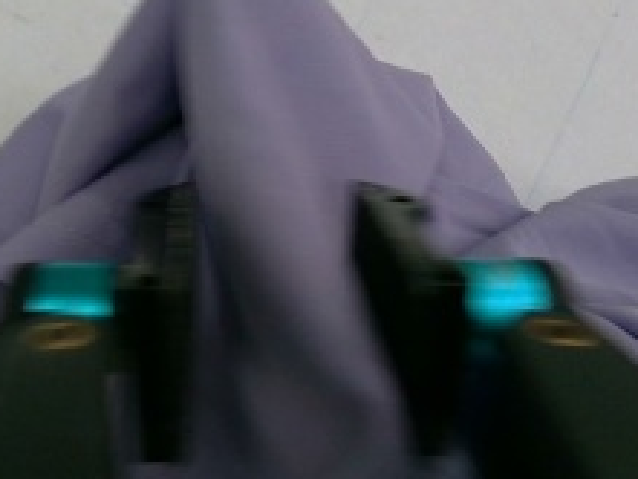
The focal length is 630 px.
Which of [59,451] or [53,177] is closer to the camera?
[59,451]

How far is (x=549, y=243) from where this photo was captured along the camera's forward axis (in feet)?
0.583

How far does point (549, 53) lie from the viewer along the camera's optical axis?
223 millimetres

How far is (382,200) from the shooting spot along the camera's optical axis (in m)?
0.109

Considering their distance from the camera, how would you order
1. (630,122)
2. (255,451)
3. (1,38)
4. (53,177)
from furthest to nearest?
(630,122)
(1,38)
(53,177)
(255,451)

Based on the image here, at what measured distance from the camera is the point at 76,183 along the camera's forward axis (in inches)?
5.98

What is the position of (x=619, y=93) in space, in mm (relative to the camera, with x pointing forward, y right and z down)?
(220, 95, -46)

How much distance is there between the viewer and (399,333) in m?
0.095

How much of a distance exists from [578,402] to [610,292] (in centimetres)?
12.0

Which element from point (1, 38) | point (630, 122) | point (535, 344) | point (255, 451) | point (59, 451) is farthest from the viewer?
point (630, 122)

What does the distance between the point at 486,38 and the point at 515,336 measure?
166 millimetres

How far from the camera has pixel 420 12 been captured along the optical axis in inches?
8.66

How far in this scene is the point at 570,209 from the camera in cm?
18.5

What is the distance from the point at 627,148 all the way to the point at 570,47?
41 mm

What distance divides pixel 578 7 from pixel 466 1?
40 millimetres

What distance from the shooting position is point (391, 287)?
97 millimetres

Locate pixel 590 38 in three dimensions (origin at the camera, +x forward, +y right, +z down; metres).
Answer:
(0.230, 0.089, -0.067)

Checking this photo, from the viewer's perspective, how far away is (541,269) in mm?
89

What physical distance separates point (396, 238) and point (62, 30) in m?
0.143

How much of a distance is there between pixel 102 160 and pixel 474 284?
10.1 centimetres

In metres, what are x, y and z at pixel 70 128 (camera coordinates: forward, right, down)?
(0.154, -0.063, -0.029)

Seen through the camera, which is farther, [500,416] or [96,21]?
[96,21]

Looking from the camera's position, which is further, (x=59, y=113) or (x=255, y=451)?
(x=59, y=113)
